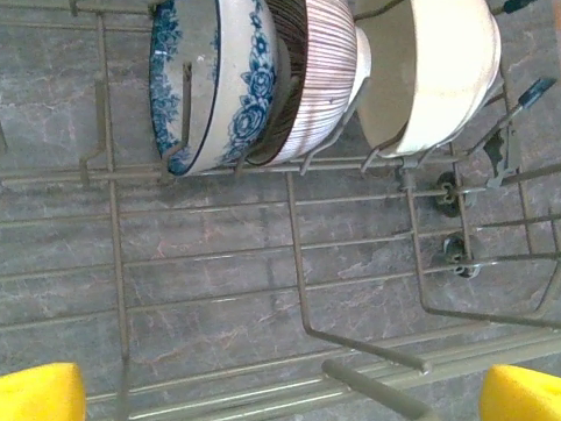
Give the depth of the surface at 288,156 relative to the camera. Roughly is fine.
24 cm.

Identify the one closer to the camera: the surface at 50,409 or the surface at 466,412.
The surface at 50,409.

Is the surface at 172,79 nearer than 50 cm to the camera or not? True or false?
True.

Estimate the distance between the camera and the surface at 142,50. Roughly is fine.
32 cm.

